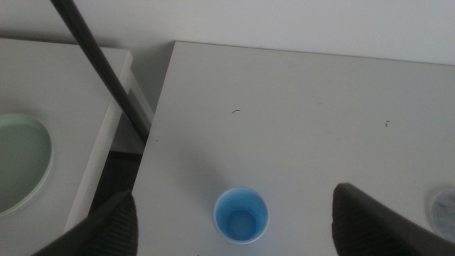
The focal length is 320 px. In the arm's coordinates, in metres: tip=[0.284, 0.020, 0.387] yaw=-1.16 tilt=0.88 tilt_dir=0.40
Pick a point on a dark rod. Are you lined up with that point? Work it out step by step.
Dark rod: at (99, 64)
Spot straight below the gripper: below the picture
Gap right in the picture ≈ -0.170 m
Gap up in the picture ≈ 0.254 m
Picture right, in the arm's axes = (cos(yaw), sin(yaw)) = (cos(-1.16), sin(-1.16)) = (0.399, -0.917)
Picture up, in the arm's axes = (-sin(yaw), cos(yaw)) = (0.917, 0.399)
Move = gap right × picture right + gap up × picture up = -0.170 × (0.399, -0.917) + 0.254 × (0.917, 0.399) = (0.165, 0.257) m
Target = tip + move = (0.284, 0.020) + (0.165, 0.257) = (0.449, 0.277) m
Length of the move = √(0.165² + 0.257²) = 0.305 m
Lined up (within 0.02 m)? 0.305 ≥ 0.02, so no
